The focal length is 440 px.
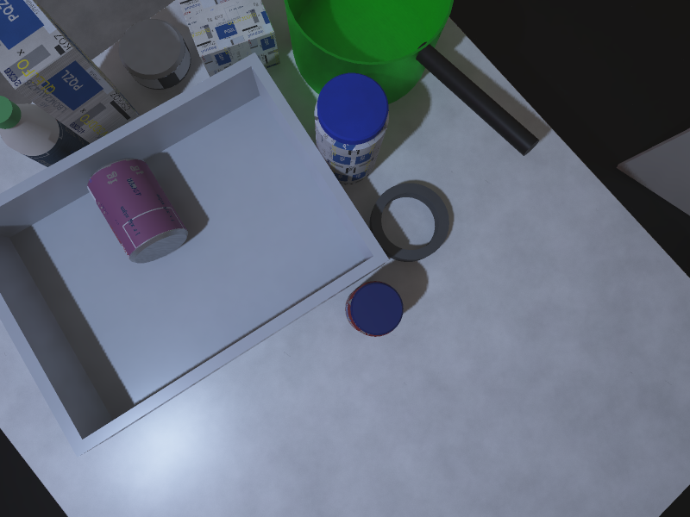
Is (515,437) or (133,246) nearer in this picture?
(133,246)

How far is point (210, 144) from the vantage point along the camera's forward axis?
0.589 meters

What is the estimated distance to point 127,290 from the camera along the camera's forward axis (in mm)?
561

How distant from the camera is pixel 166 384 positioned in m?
0.549

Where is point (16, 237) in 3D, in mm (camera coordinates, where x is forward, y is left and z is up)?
(563, 422, 27)

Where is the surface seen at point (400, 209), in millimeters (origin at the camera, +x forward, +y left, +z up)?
(593, -75, 66)

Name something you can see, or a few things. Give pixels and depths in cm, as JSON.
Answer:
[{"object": "jar", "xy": [351, 125], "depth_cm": 44.5}, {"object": "box", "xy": [230, 32], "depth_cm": 53.7}, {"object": "can", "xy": [137, 209], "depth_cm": 50.1}]

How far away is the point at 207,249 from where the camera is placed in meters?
0.572

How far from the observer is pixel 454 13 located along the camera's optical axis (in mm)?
1396

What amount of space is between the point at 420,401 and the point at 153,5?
95.5 cm

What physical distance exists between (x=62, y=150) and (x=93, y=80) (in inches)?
4.42

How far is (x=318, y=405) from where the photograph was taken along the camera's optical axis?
557 mm

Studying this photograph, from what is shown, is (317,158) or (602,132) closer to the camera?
(317,158)

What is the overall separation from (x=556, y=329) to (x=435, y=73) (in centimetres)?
36.4

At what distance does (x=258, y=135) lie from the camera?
0.594m

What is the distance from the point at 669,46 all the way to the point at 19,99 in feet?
5.996

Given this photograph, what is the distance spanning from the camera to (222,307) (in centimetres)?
56.4

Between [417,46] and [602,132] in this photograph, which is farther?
[602,132]
